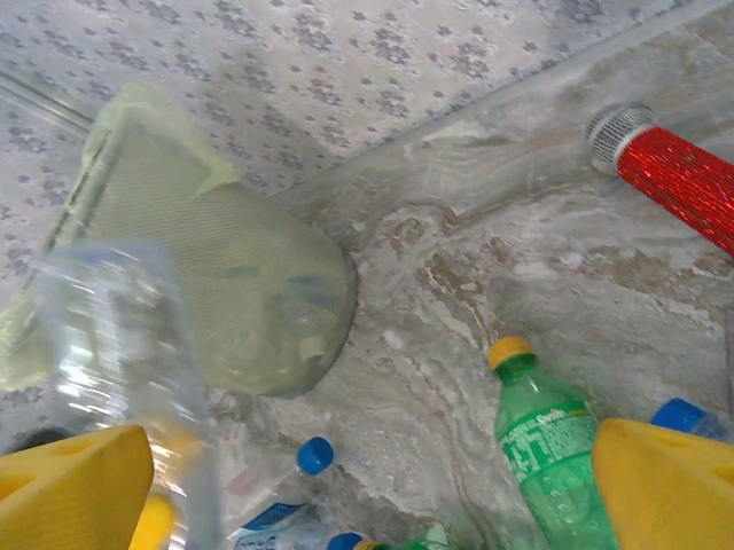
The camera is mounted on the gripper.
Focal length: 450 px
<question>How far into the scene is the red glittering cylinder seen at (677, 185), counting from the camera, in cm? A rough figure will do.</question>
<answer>Approx. 27 cm.</answer>
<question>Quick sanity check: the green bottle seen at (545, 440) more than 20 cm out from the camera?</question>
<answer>Yes.</answer>
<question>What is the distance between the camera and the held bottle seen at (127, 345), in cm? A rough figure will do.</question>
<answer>Approx. 17 cm.</answer>
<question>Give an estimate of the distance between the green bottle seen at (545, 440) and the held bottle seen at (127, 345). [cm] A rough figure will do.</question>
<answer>Approx. 21 cm.</answer>
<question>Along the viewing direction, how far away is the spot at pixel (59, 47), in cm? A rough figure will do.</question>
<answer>Approx. 58 cm.</answer>
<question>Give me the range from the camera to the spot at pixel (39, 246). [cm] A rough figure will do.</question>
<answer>Approx. 66 cm.</answer>
